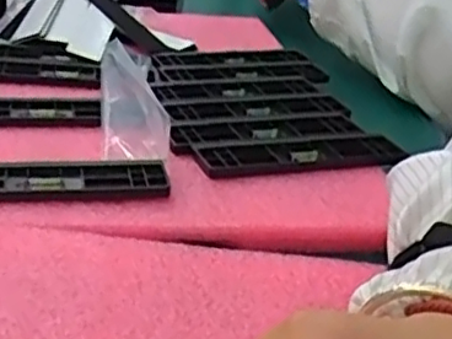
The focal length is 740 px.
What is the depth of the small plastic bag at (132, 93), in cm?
57.6
